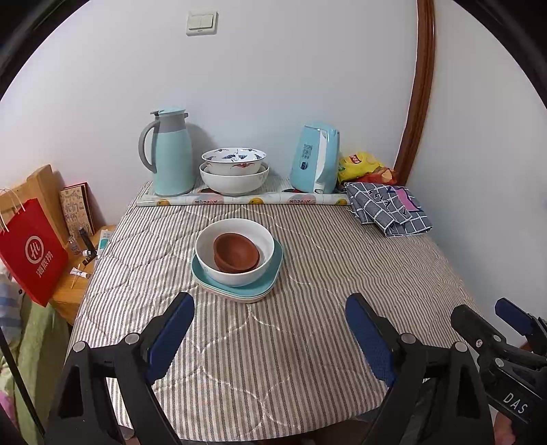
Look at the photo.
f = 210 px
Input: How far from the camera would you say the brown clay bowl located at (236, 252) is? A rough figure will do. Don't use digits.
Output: thirty-three centimetres
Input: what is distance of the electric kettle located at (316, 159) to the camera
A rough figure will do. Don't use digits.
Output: fifty-four centimetres
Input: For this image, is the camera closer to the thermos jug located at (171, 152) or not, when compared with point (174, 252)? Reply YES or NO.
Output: NO
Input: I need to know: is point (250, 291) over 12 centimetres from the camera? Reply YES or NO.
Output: YES
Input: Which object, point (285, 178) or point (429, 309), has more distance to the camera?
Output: point (285, 178)
